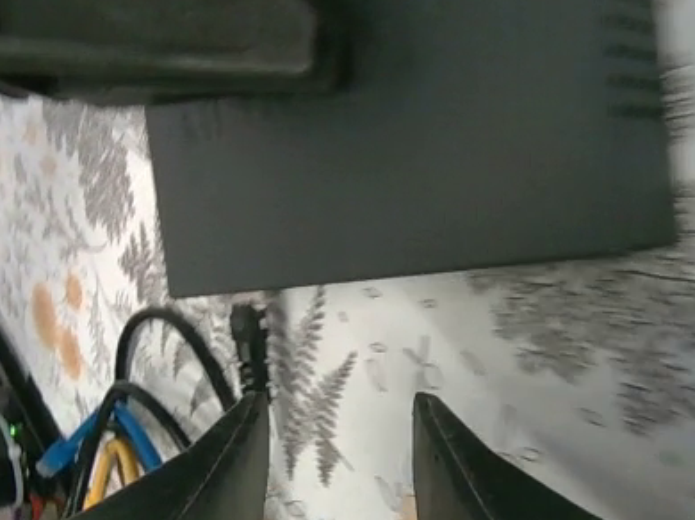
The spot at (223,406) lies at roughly 25.5 centimetres from the camera.
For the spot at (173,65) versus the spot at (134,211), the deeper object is the spot at (134,211).
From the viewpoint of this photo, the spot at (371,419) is 20.0 centimetres away.
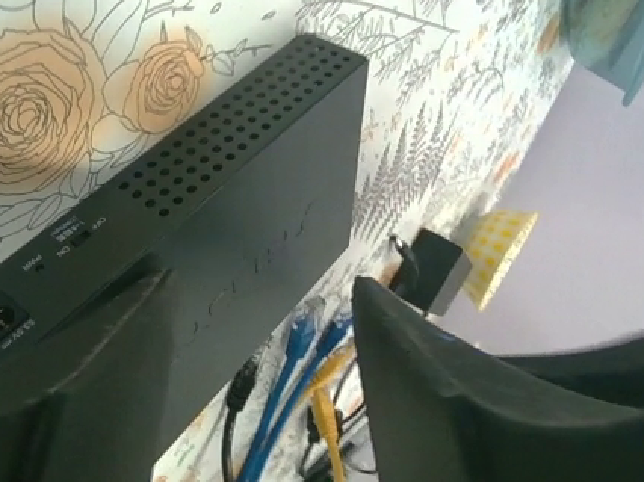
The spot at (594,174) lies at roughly 76.0 centimetres from the camera.
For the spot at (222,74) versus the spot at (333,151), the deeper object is the spot at (333,151).
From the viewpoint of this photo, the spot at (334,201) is 22.2 centimetres away.
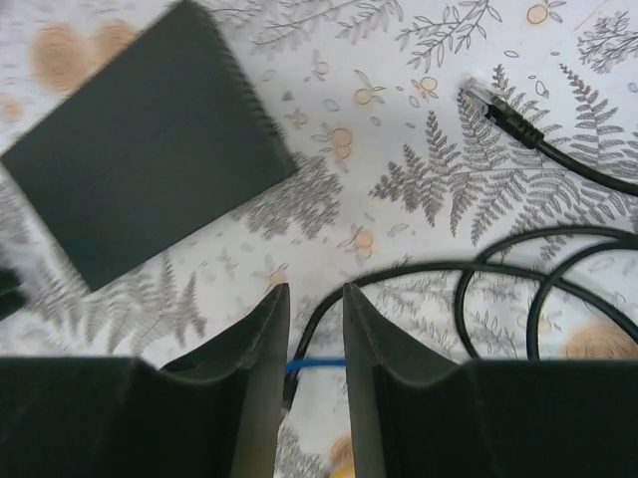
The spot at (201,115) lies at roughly 20.1 centimetres from the camera.
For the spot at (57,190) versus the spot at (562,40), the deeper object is the spot at (57,190).
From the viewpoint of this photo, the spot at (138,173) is 21.8 centimetres away.
